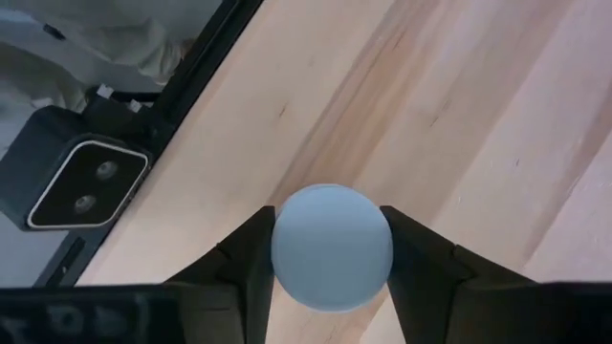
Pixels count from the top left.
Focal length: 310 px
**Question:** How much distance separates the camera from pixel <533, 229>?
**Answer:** 5.9 inches

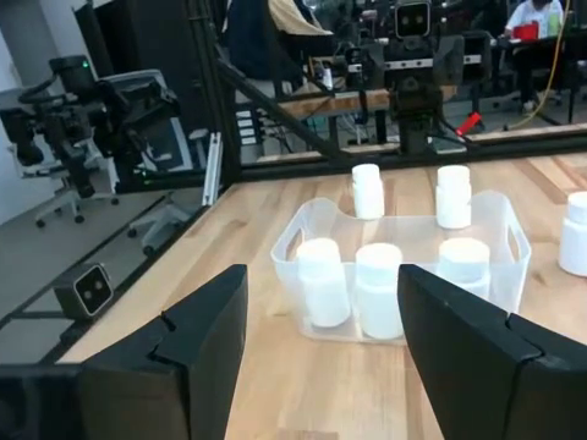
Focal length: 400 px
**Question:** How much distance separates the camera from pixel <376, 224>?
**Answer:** 20.9 inches

